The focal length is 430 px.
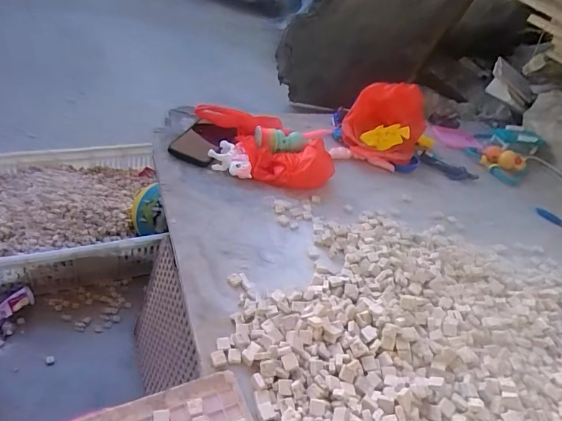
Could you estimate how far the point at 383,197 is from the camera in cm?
82.9

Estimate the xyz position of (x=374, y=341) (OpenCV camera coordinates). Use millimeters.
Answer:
(112, 160, 533)

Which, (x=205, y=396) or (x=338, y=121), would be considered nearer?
(x=205, y=396)

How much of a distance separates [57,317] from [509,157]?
1137 mm

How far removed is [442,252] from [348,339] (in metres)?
0.282

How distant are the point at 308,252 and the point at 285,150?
23.2 centimetres

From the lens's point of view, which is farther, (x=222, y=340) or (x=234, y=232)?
(x=234, y=232)

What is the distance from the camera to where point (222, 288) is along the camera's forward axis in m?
0.569

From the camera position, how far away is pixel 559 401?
519 millimetres

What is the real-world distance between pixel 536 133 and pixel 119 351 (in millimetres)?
1149

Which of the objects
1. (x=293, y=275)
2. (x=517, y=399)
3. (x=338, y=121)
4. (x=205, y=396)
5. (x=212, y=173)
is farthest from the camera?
(x=338, y=121)

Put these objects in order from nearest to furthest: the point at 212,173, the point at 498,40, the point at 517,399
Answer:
the point at 517,399
the point at 212,173
the point at 498,40

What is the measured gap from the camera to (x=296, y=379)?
1.545ft

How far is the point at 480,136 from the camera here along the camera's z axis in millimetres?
1130

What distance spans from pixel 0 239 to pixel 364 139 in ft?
2.893

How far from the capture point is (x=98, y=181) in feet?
3.980

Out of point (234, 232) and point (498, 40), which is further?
point (498, 40)

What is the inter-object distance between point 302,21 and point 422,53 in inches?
16.65

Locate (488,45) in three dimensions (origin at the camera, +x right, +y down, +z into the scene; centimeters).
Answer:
(70.4, -56.4, 151.5)

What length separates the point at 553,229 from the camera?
2.924 feet

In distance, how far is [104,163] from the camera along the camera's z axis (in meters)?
1.280

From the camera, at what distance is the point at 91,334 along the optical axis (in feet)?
3.233

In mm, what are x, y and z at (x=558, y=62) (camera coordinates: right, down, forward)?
(672, -362, 1094)
